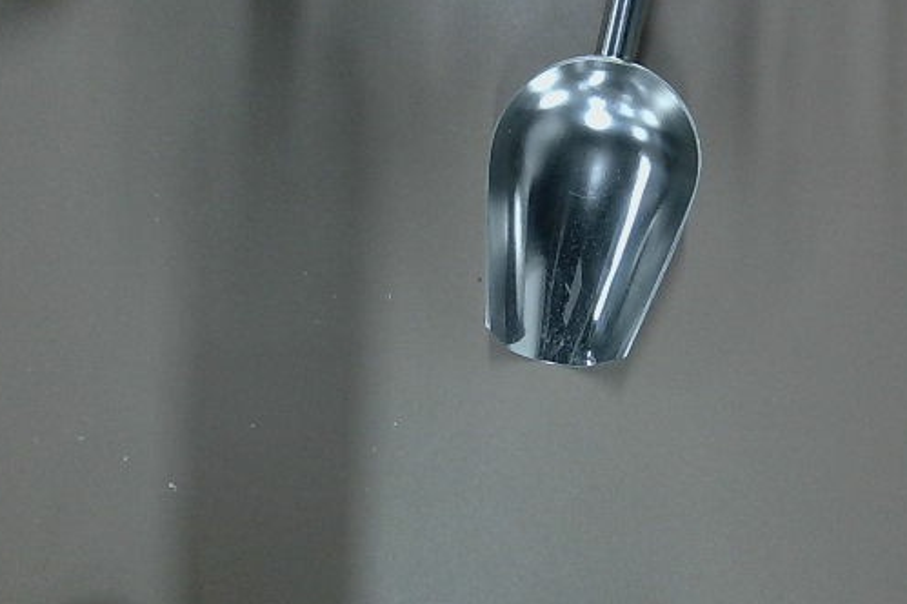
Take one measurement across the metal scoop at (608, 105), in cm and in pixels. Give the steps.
Physical size ≈ 8.0 cm
Edge pixels: (512, 101), (686, 109)
Size in the image = √((686 - 512)² + (109 - 101)²) = 174 px
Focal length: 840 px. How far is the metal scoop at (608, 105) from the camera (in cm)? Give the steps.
Depth = focal length × physical size / size in the image = 840 × 8.0 / 174 = 38.6 cm
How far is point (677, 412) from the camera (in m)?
0.428
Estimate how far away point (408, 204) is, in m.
0.424
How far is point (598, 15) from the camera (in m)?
0.428
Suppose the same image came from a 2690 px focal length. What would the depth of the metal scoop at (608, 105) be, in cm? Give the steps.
Depth = focal length × physical size / size in the image = 2690 × 8.0 / 174 = 123.7 cm
